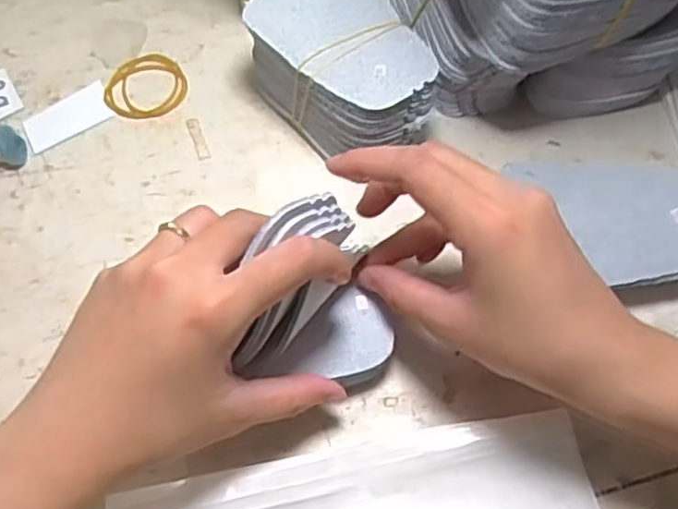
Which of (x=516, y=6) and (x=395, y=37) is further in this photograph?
(x=395, y=37)

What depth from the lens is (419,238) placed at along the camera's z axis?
32.4 centimetres

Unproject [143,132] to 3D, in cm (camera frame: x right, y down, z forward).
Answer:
(-11.2, -7.0, 40.1)

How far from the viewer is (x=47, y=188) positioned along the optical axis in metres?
0.384

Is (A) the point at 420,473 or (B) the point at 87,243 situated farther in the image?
(B) the point at 87,243

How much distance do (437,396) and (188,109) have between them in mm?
213

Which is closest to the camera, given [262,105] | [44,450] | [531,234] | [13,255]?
[44,450]

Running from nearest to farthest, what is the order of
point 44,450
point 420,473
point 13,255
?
point 44,450
point 420,473
point 13,255

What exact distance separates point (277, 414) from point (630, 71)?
0.257 metres

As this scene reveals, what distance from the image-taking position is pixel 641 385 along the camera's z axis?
0.269m

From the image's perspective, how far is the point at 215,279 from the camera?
26.2cm

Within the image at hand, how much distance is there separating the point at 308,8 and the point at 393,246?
139 mm

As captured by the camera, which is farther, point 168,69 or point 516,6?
point 168,69

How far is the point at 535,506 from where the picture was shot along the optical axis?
309 millimetres

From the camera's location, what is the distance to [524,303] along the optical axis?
272 mm

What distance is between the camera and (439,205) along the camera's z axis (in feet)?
0.905

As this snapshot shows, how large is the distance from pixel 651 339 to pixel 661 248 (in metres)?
0.082

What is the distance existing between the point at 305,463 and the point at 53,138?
0.230m

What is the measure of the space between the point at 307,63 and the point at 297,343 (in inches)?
5.54

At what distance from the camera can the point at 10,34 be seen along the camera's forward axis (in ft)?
1.419

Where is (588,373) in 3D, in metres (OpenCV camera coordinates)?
(0.093, 0.044, 0.271)

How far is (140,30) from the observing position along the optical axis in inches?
17.17

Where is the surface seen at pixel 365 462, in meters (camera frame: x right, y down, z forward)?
(0.011, 0.091, 0.318)
